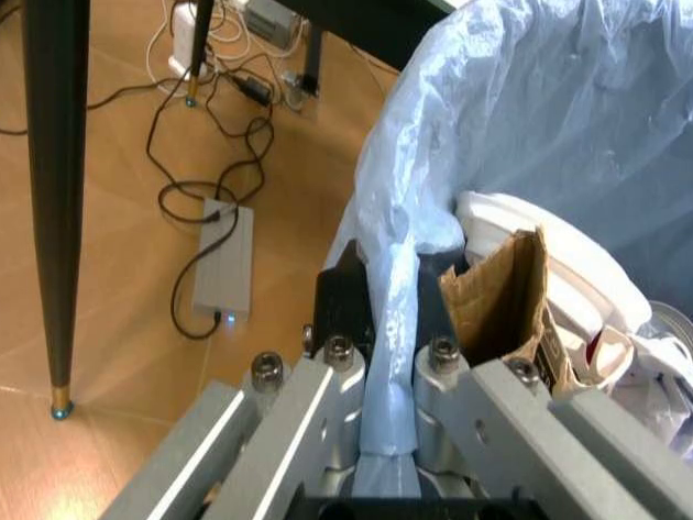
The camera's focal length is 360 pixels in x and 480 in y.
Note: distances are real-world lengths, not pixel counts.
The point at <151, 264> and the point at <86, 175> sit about 25.1 cm from each other.
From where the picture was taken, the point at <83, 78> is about 32.8 cm away.
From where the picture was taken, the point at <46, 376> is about 65.6 cm away.
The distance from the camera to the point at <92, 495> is 60.8 cm.
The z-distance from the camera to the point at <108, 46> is 107.7 cm.
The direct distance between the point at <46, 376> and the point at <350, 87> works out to 127.2 cm.
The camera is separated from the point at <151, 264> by 83.5 cm.
